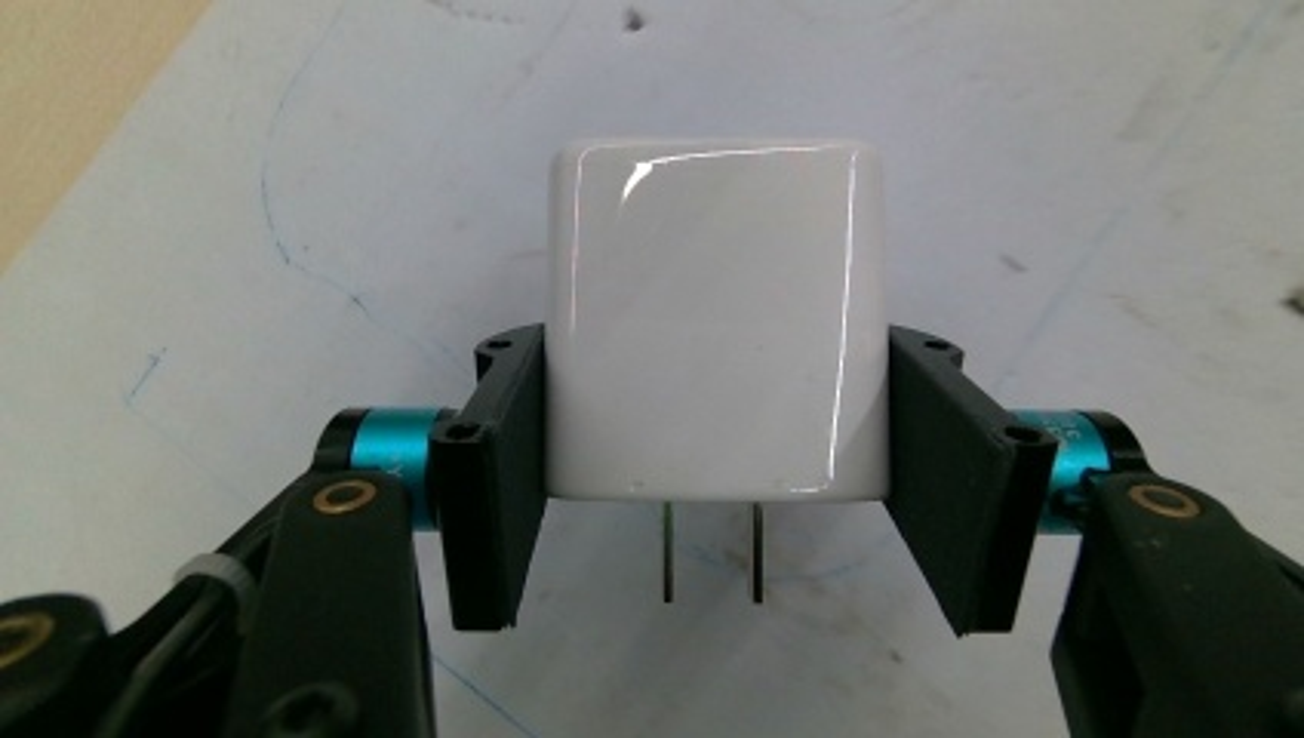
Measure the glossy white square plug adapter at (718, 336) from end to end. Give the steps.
True size ≈ 5.0 cm
Opposite edges: (718, 142), (718, 499)
Size in the image = 499 − 142 = 357 px
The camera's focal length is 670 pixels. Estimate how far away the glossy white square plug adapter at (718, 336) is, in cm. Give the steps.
Depth = focal length × true size ÷ size in the image = 670 × 5.0 ÷ 357 = 9.4 cm
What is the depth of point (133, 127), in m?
0.16
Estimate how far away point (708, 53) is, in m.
0.15
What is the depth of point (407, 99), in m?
0.16
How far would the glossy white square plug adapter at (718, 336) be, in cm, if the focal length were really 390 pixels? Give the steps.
Depth = focal length × true size ÷ size in the image = 390 × 5.0 ÷ 357 = 5.5 cm
